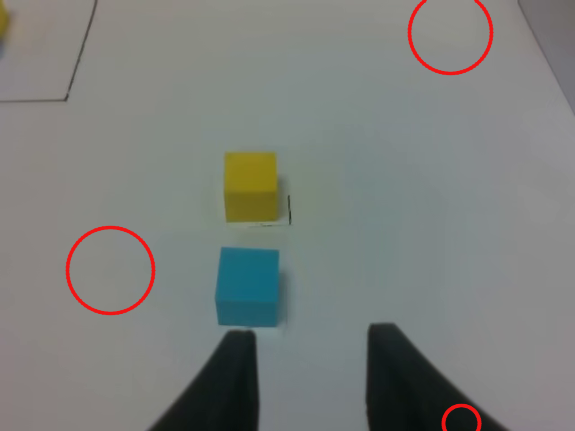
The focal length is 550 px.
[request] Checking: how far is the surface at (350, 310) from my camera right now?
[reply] ~0.400 metres
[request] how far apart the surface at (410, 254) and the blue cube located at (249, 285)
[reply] ~0.142 metres
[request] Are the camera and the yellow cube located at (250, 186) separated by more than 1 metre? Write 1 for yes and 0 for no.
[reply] 0
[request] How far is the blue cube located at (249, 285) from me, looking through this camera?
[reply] ~0.364 metres
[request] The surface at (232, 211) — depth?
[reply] ~0.431 metres
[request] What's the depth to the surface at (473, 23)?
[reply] ~0.642 metres
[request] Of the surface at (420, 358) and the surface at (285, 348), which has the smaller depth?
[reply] The surface at (420, 358)
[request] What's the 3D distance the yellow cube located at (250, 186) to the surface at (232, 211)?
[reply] ~0.030 metres
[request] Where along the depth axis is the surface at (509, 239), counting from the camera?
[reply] ~0.450 metres
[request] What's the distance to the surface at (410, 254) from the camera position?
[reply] ~0.434 metres
